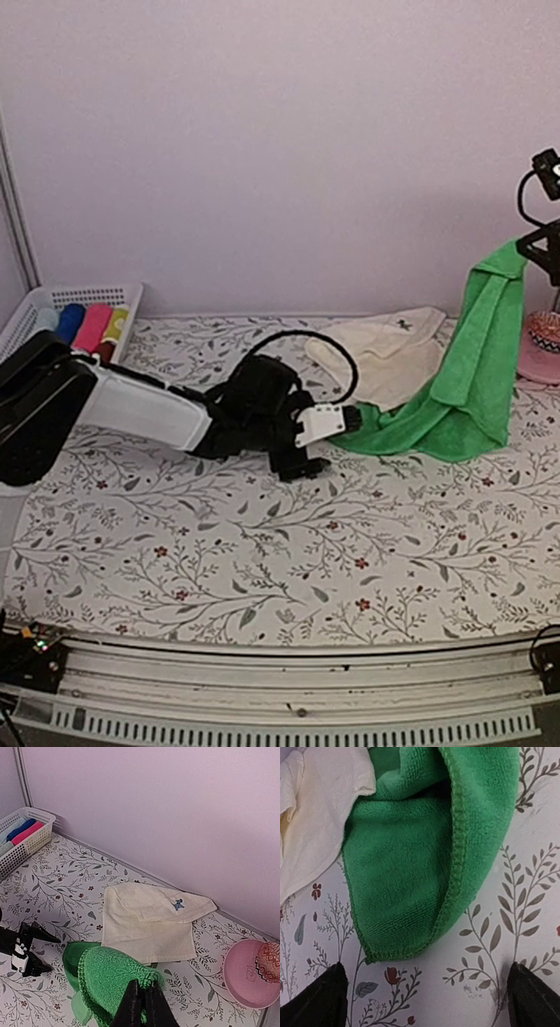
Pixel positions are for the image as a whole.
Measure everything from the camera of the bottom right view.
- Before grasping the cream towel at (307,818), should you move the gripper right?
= no
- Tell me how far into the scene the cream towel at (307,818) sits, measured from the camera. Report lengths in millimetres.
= 232
